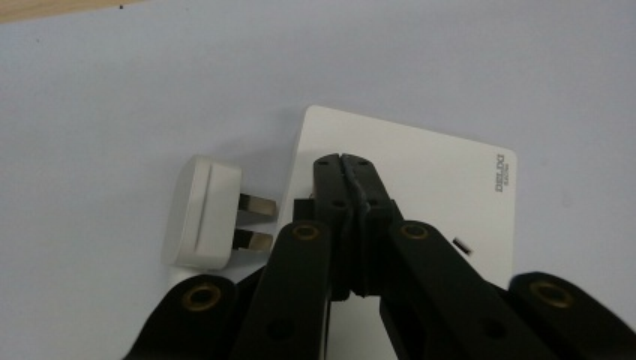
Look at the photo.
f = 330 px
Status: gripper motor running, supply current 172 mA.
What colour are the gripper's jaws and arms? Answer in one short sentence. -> The gripper's jaws and arms are black.
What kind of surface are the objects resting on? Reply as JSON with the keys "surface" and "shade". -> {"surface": "flat, plain tabletop-like surface", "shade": "pale white or light grey"}
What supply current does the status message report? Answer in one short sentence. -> The reported supply current is 172 mA.
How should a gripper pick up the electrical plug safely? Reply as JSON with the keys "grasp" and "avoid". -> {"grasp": "hold the plastic body firmly but gently", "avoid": "squeezing or bending the metal prongs"}
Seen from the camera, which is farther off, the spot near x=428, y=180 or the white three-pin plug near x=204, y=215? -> the spot near x=428, y=180
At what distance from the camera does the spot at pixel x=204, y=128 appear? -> 14.1 centimetres
